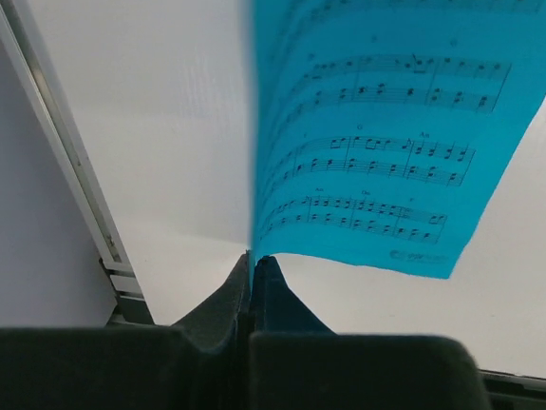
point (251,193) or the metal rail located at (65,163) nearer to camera Point (251,193) is in front.
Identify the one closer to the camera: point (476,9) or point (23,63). Point (476,9) is nearer.
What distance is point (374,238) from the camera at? I'd say 23.0 centimeters.
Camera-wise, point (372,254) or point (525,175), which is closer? Should be point (525,175).
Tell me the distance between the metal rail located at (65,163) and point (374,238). Close to 22.1 centimeters.
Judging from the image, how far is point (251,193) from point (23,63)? 15.1 centimeters or so.
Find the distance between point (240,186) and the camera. Approximately 22.8 centimeters.
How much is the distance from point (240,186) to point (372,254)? Just about 9.5 centimeters.
